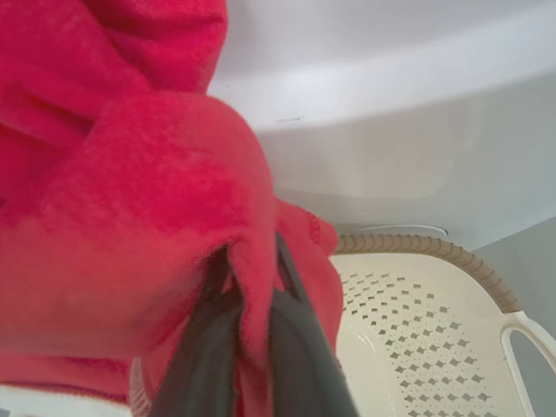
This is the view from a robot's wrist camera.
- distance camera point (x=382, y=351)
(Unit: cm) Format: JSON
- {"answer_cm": 34.0}
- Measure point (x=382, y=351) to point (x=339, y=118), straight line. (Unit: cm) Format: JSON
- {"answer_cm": 24.1}
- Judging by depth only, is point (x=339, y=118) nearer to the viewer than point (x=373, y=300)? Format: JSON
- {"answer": true}
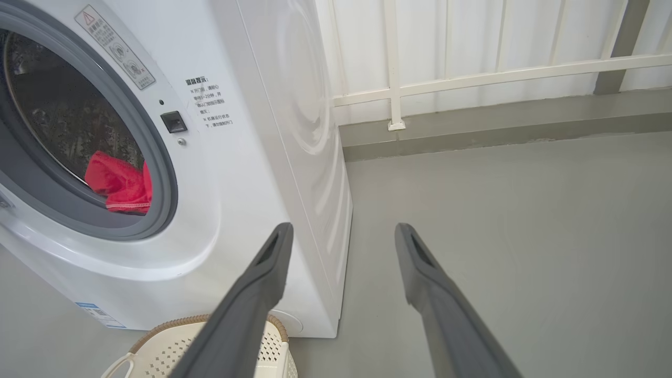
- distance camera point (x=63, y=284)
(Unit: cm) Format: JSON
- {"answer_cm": 52.9}
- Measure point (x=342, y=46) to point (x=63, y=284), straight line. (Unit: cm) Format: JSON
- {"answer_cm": 121.7}
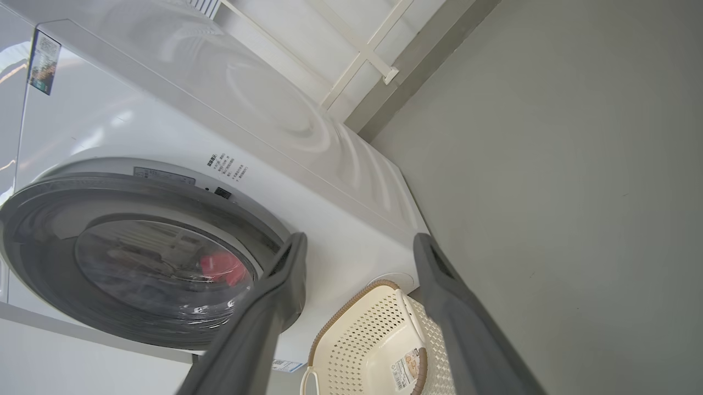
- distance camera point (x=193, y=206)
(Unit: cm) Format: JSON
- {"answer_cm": 36.7}
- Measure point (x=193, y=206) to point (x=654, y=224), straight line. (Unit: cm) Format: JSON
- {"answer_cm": 65.9}
